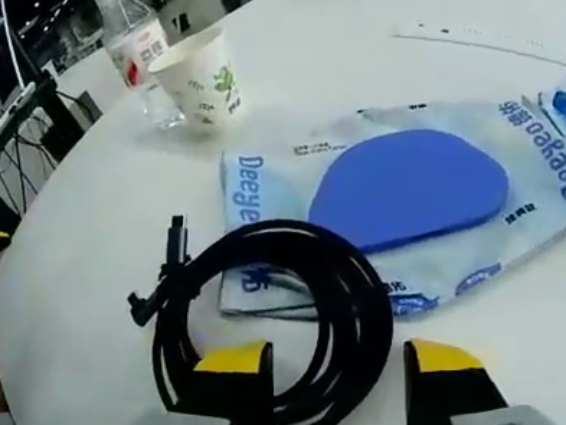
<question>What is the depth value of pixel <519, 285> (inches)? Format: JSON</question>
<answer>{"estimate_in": 4.2}</answer>
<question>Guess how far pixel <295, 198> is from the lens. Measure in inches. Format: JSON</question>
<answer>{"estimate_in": 6.9}</answer>
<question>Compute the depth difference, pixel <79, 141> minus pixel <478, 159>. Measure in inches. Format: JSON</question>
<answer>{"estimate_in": 11.4}</answer>
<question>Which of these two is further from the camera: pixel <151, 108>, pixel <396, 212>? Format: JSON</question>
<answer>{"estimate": "pixel <151, 108>"}</answer>
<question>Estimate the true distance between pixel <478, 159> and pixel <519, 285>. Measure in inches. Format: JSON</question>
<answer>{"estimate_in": 2.9}</answer>
